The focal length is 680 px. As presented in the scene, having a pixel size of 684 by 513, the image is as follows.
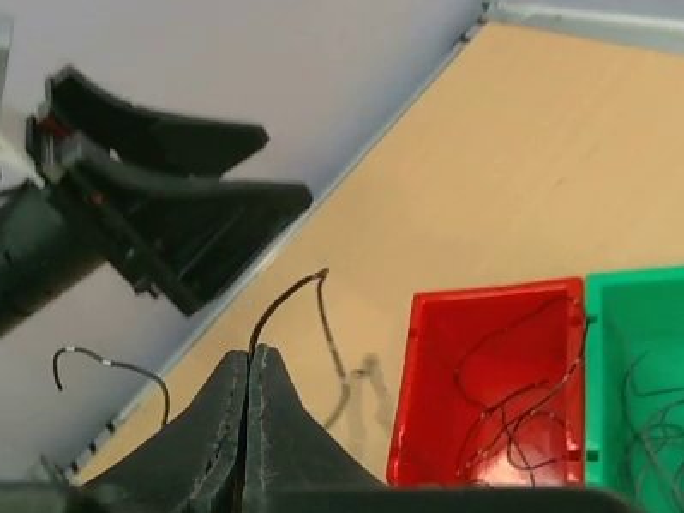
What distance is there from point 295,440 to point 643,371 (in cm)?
44.0

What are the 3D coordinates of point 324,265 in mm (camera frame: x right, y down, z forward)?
(-19, 9, 687)

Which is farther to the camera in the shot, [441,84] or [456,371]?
[441,84]

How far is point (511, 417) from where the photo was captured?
0.499 meters

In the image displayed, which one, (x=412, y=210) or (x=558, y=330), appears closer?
(x=558, y=330)

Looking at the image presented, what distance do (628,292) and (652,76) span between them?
27.6 cm

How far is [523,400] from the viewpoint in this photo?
50.2 cm

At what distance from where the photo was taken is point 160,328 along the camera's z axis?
74.3 centimetres

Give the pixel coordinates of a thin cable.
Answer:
(319,278)

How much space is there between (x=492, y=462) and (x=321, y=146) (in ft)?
1.357

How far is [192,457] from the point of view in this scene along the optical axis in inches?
3.29

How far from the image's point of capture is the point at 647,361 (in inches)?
18.77

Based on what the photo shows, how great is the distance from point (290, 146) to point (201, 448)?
2.222 feet

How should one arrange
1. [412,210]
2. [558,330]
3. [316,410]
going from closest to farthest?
[558,330] → [316,410] → [412,210]

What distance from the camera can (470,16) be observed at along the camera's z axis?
827 millimetres

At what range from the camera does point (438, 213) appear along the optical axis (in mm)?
654

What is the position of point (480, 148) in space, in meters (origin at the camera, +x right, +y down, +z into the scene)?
(0.133, -0.104, 0.675)

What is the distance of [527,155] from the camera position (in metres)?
0.643
